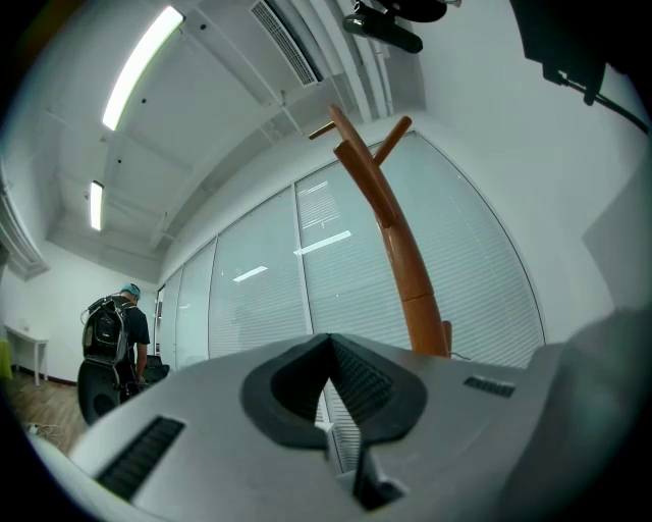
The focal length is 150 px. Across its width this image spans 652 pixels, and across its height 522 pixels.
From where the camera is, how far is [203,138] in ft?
2.660

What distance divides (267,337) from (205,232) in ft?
4.906

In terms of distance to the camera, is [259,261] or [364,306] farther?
[259,261]

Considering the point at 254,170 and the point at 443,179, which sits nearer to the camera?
the point at 443,179

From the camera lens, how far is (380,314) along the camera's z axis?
0.610 metres

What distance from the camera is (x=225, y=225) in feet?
4.362

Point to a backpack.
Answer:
[113, 337]

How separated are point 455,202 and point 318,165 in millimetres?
894

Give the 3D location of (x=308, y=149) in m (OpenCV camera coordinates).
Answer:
(-0.150, -0.928, 1.124)

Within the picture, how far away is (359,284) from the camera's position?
68.5 centimetres

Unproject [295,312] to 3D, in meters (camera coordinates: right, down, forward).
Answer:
(-0.159, 0.280, 0.782)

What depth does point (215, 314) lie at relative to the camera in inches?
43.10

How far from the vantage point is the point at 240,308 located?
0.974 meters

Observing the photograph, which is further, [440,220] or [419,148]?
[419,148]

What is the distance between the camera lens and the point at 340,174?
0.907 meters

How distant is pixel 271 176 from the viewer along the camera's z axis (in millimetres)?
1218

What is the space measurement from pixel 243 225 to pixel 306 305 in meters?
0.912

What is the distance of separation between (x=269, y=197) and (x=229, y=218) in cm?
53.1
